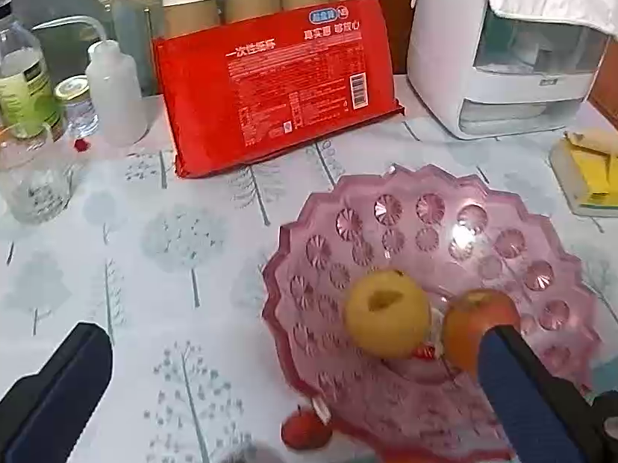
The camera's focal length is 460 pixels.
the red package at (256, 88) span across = 15 centimeters
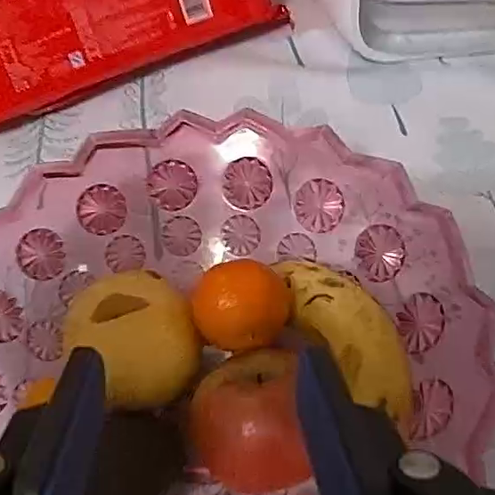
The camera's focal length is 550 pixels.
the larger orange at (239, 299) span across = 5 centimeters
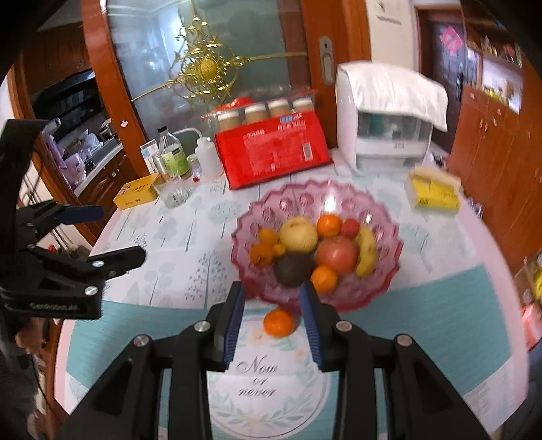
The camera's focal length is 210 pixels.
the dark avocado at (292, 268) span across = 6 centimeters
